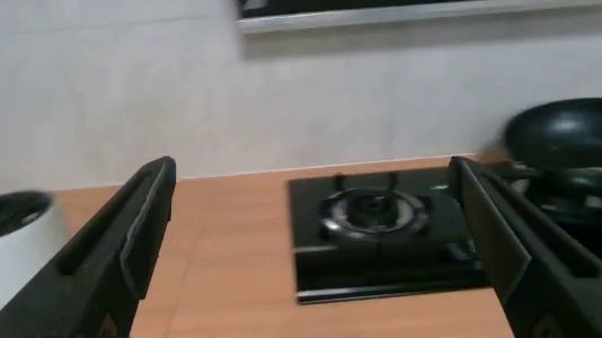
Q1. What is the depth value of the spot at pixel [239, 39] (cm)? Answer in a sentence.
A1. The depth is 85.0 centimetres.

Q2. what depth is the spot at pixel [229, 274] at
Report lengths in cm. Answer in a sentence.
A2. The camera is 62.9 centimetres from the spot at pixel [229, 274].

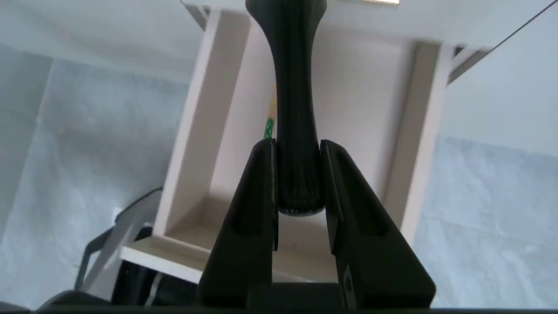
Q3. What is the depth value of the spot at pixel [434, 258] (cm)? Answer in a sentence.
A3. The depth is 87.5 centimetres.

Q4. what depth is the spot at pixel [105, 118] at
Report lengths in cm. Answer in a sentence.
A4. The camera is 107.0 centimetres from the spot at pixel [105, 118].

